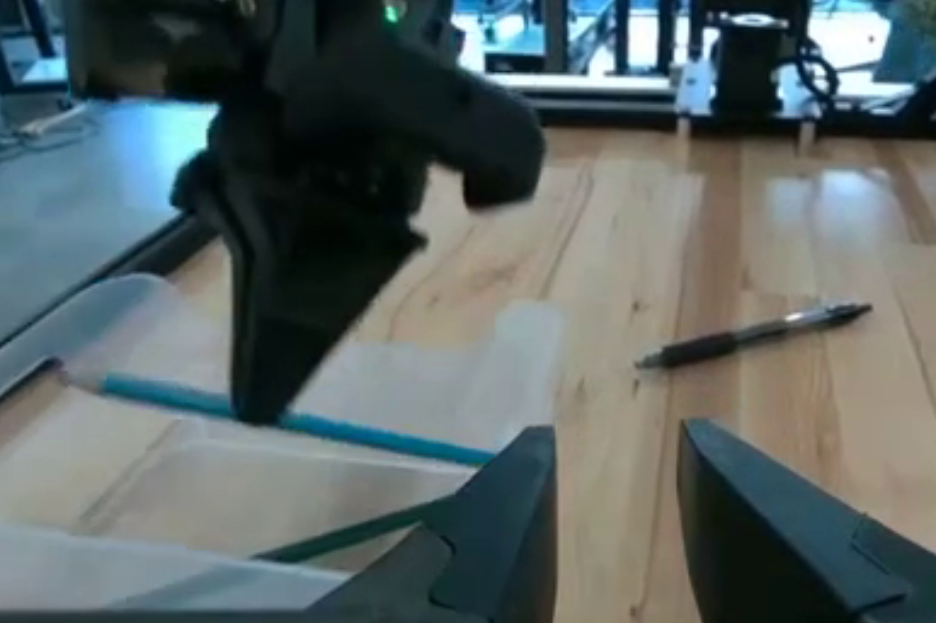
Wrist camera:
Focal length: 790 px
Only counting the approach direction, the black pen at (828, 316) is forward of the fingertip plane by 30.7 centimetres.
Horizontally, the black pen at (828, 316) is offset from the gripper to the right.
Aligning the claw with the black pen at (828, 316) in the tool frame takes 14.5 centimetres to the right and 8.8 centimetres down.
